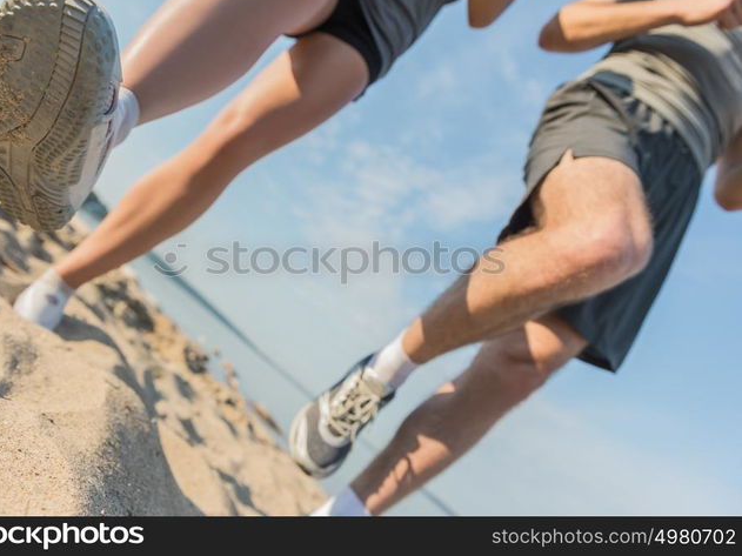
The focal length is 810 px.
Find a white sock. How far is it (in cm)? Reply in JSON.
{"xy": [45, 300], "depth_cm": 123.3}
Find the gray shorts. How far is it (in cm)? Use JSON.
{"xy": [662, 187], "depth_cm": 123.8}
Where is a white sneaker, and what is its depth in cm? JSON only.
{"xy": [47, 99], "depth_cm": 83.9}
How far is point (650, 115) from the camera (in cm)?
121.0
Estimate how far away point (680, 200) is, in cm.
127.0
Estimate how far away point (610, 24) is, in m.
1.256
